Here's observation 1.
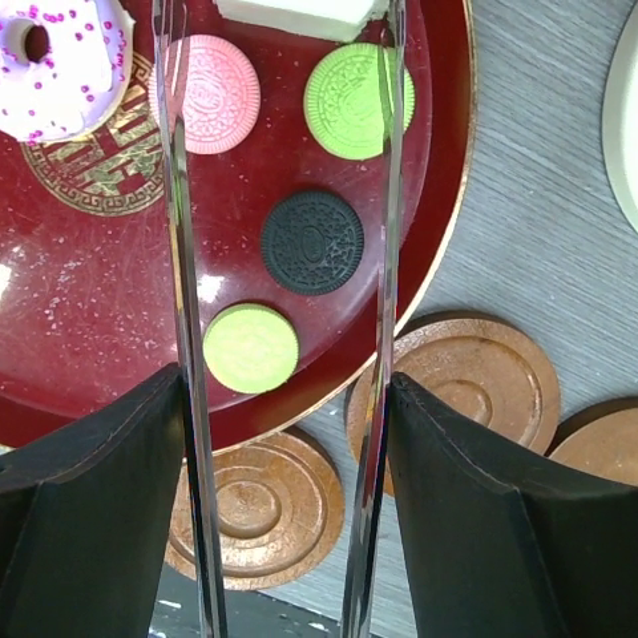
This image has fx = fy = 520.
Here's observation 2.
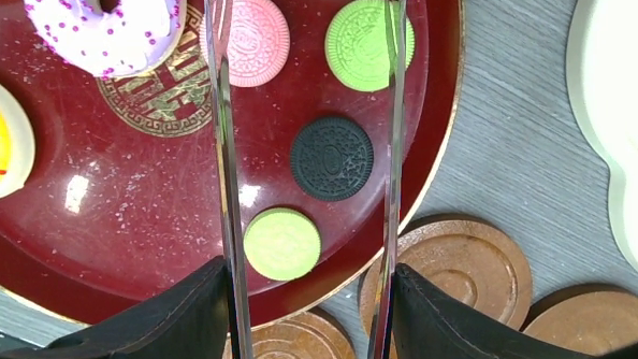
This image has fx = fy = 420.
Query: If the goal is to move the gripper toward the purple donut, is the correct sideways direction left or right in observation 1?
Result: Left
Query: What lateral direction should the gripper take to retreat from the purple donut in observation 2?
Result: Right
